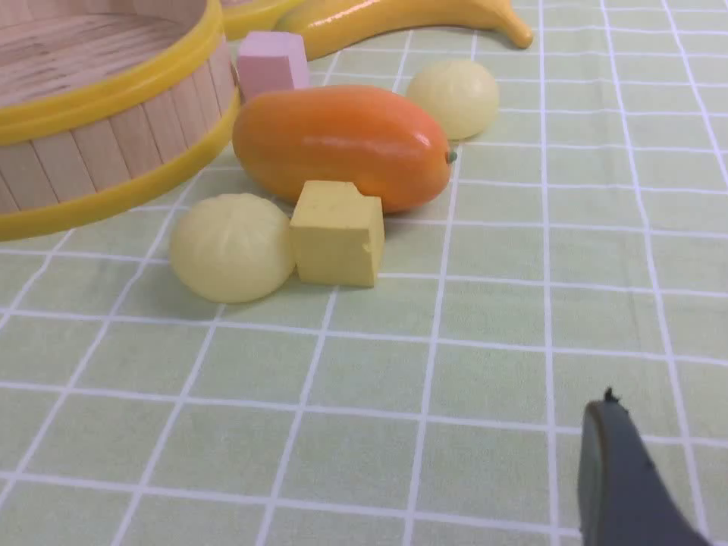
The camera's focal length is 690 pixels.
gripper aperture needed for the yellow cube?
That'd be about 4.3 cm.
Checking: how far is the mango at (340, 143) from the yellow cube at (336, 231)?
Looks like 4.8 cm.
